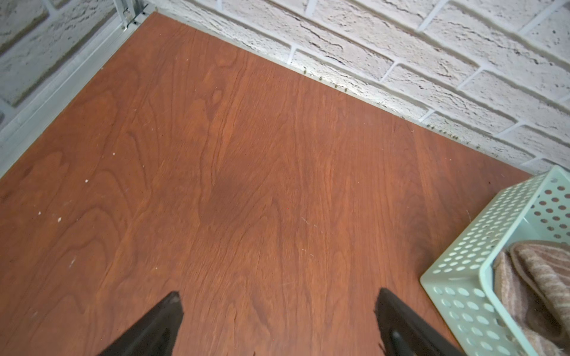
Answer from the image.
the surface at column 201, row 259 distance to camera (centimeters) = 20.7
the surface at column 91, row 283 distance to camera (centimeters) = 17.7
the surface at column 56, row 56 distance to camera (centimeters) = 26.5
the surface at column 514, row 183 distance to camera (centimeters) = 41.8
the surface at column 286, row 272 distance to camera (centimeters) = 22.6
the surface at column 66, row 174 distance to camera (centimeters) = 20.6
